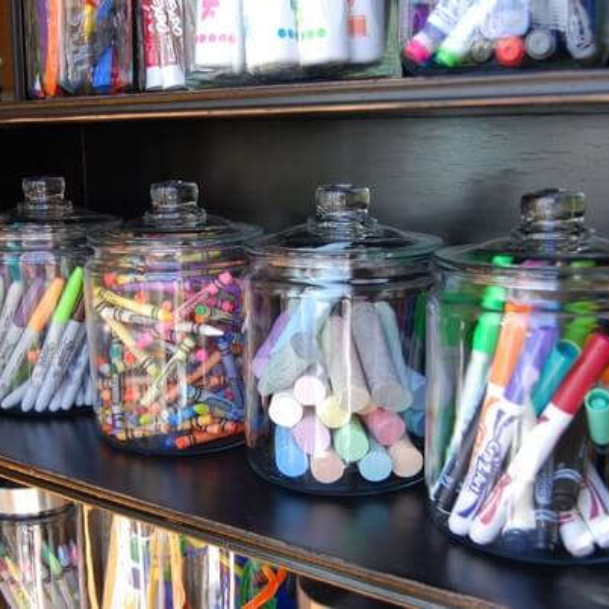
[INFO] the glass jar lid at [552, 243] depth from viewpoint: 0.833 m
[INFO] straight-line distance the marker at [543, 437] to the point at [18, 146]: 0.630 m
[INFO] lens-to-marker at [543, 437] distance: 0.791 m
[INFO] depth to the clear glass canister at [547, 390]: 0.795 m
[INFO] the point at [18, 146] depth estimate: 1.239 m
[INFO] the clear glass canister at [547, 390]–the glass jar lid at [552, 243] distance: 0.096 m
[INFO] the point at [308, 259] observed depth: 0.898 m
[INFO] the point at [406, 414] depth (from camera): 0.908 m
